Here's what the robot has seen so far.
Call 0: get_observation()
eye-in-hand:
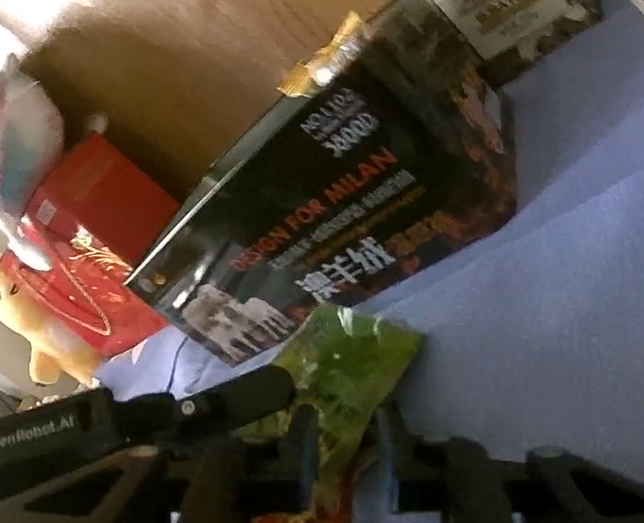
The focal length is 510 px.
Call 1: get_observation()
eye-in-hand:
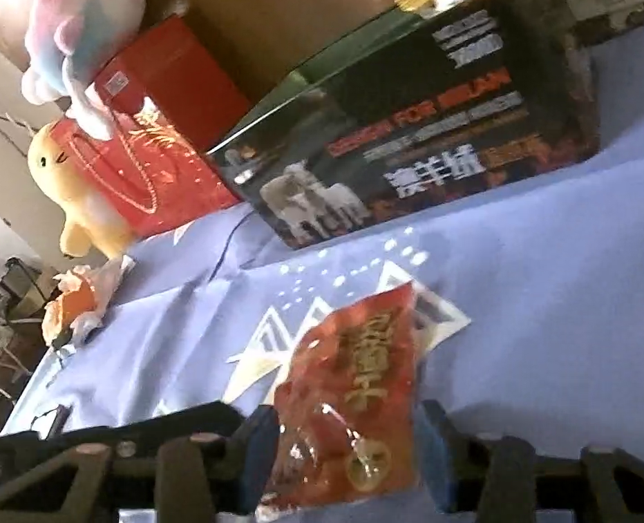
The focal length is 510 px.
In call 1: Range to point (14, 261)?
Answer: Looks like 77.8 centimeters.
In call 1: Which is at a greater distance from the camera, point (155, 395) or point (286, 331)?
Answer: Point (155, 395) is more distant.
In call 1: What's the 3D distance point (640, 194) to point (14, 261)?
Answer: Somewhere around 89.3 centimeters.
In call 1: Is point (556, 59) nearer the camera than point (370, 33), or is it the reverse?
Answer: Point (556, 59) is in front.
